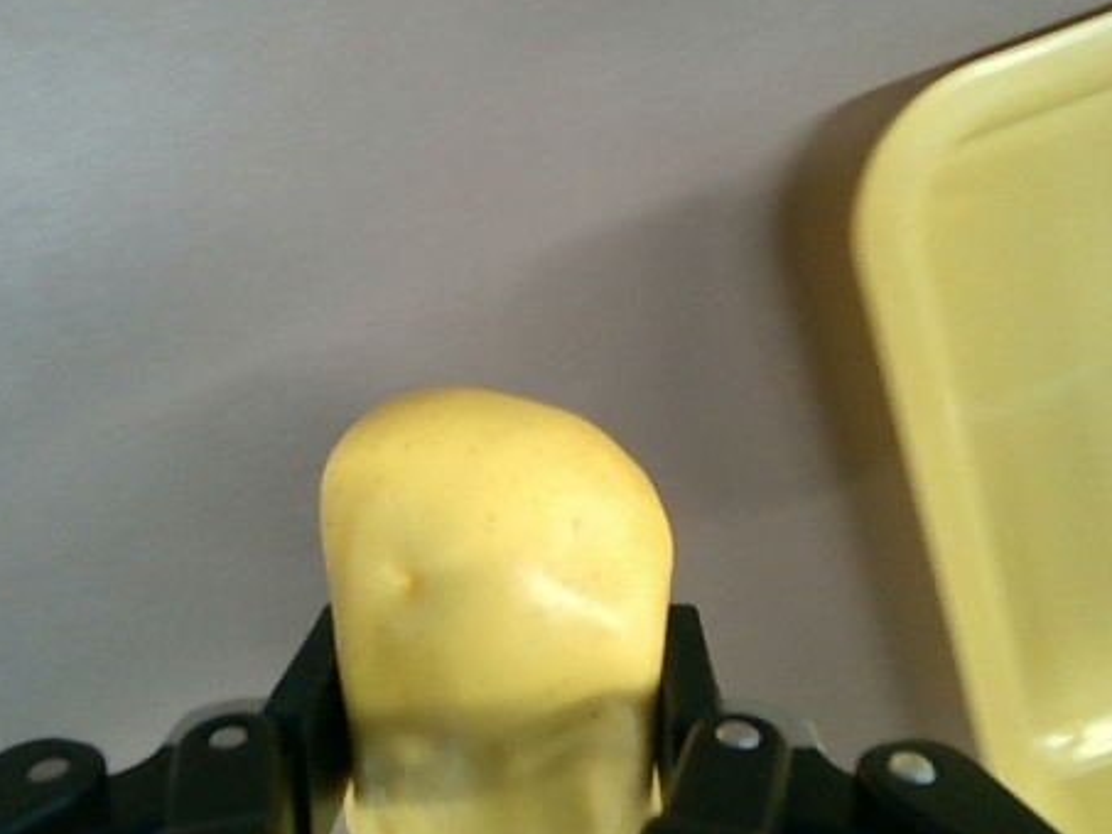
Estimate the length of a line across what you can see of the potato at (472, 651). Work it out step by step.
True size ≈ 4.6 cm
Edges: (335, 651), (661, 651)
Size in pixels = 661 - 335 = 326 px
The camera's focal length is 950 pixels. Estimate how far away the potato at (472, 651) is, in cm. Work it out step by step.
Distance from the camera = focal length * true size / size in pixels = 950 * 4.6 / 326 = 13.4 cm
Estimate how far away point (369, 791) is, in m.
0.136
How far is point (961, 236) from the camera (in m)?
0.251
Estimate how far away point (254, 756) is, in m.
0.112
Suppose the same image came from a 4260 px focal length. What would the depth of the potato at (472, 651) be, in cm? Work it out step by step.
Distance from the camera = focal length * true size / size in pixels = 4260 * 4.6 / 326 = 60.1 cm
